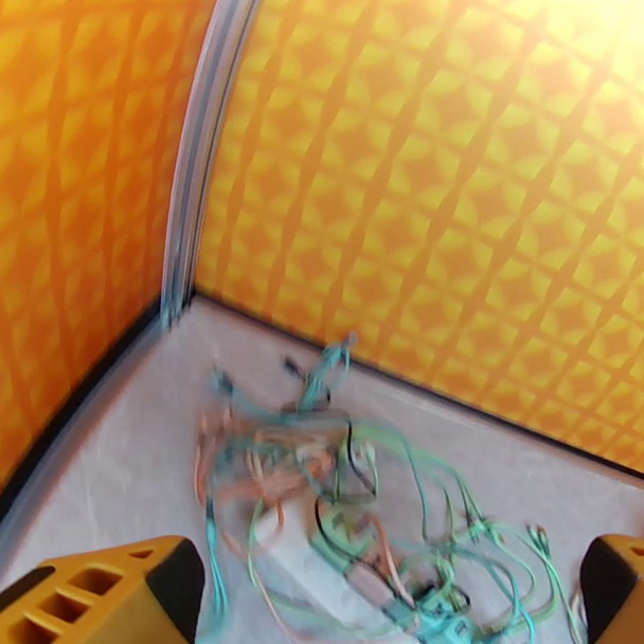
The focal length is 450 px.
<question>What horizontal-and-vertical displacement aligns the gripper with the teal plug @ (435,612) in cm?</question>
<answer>3.5cm to the right, 22.2cm down</answer>
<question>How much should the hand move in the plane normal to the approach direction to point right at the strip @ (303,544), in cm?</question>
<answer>6.8cm to the left, 21.7cm down</answer>
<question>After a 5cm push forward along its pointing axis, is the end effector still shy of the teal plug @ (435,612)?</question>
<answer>yes</answer>
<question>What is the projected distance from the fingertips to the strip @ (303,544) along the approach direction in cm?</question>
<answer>16.1cm</answer>
